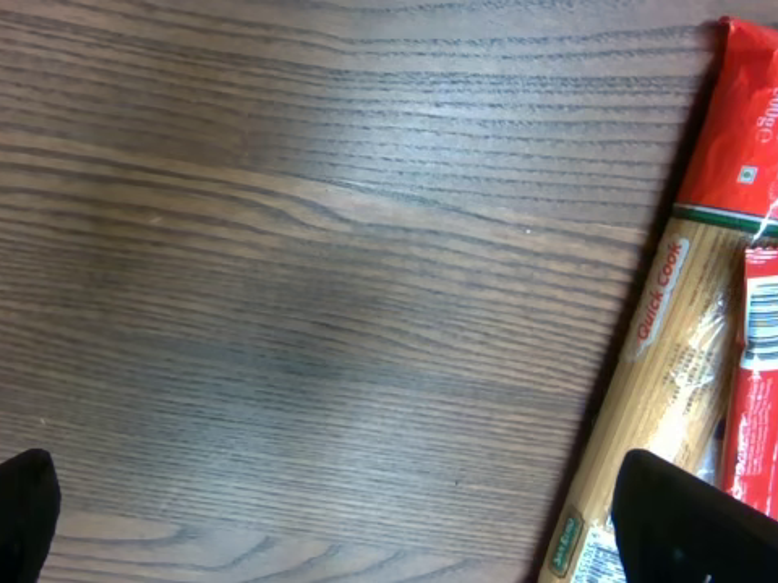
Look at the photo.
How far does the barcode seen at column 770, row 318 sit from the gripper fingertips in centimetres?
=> Roughly 17.0 centimetres.
